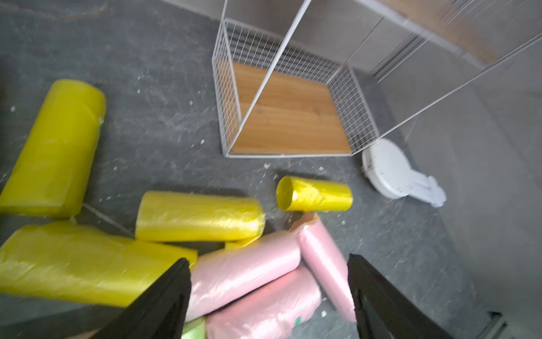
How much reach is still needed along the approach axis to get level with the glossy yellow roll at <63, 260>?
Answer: 0.041 metres
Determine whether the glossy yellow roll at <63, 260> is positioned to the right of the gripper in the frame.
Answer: no
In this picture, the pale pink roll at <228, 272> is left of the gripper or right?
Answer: left
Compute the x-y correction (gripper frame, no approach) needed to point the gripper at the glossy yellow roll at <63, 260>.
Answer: left 0.167 metres / down 0.047 metres
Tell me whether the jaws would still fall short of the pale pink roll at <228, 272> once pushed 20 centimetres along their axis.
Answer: no
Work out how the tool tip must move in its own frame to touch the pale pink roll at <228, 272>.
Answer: left 0.044 metres / down 0.100 metres / forward 0.068 metres
